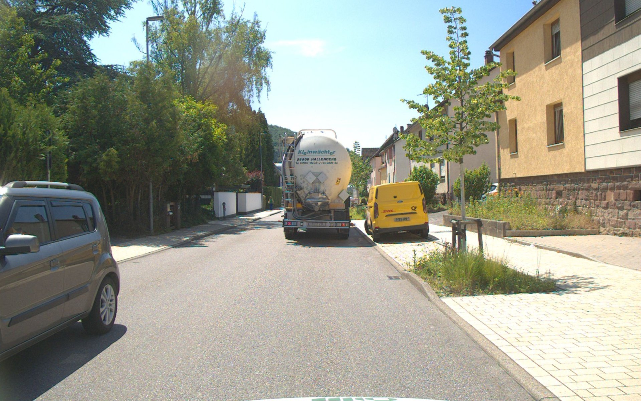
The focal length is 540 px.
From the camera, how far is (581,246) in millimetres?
12870

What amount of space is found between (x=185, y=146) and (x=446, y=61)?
1505 centimetres

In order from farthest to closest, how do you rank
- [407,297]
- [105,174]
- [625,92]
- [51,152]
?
1. [105,174]
2. [625,92]
3. [51,152]
4. [407,297]

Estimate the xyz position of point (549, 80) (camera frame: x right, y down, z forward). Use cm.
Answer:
(800, -399, 1931)

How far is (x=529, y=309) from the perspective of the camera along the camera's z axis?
23.2 feet

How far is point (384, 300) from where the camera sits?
831 cm

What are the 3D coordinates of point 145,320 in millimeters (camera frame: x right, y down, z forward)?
(-2266, 1474, 6788)

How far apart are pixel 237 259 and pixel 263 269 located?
6.88 ft

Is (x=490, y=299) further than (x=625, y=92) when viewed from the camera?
No

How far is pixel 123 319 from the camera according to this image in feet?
21.5

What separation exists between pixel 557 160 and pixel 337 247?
842 cm

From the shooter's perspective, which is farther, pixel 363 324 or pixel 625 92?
pixel 625 92

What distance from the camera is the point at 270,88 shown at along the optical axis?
40105 millimetres

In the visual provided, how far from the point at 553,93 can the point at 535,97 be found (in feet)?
5.42

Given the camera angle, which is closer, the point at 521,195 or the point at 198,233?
the point at 521,195

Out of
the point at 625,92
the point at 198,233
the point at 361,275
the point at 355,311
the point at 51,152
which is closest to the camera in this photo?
the point at 355,311

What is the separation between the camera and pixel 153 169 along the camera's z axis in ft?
66.7

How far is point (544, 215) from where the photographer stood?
1750 centimetres

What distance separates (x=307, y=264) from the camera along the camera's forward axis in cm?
1266

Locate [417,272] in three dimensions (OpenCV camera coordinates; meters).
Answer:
(1.78, 1.39, 10.45)

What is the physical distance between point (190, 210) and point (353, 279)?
1960 centimetres

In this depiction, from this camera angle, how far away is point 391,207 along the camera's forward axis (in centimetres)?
1843

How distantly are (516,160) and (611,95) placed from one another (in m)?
7.77
